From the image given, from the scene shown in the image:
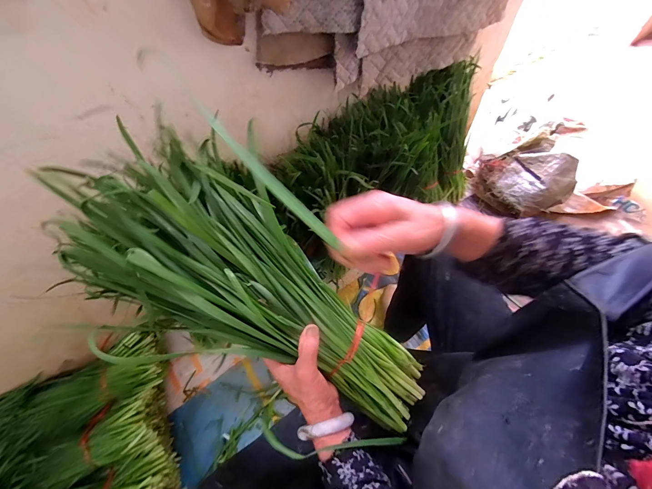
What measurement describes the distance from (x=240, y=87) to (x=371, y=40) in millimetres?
269

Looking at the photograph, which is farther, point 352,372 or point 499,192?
point 499,192

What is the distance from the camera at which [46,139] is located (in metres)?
0.450

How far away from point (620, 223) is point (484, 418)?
1279 mm

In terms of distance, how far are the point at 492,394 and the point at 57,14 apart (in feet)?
2.234

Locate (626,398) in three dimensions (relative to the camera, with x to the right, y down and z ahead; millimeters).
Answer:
(200, 103, 193)

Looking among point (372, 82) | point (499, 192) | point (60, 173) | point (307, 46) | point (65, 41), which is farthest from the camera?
point (499, 192)

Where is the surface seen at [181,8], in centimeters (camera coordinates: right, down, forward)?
(-21.4, -34.9, 42.7)

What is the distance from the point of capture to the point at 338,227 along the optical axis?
25.0 cm

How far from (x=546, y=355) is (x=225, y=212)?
1.208ft

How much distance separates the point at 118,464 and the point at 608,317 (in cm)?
96.0

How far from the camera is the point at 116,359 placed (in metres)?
0.301

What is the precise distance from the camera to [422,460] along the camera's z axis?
0.285 meters

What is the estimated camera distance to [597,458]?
7.22 inches

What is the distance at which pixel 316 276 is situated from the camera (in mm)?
382

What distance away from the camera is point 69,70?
0.418 m

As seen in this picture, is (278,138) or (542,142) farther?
(542,142)

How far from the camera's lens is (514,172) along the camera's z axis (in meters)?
1.084

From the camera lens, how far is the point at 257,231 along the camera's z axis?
368mm

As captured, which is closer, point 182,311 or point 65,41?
point 182,311

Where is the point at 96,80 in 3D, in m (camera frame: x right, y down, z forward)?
(-0.351, -0.251, 0.441)

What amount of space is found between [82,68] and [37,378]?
803 millimetres

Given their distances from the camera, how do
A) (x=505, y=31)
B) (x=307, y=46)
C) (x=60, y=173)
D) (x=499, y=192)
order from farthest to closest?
1. (x=499, y=192)
2. (x=505, y=31)
3. (x=307, y=46)
4. (x=60, y=173)
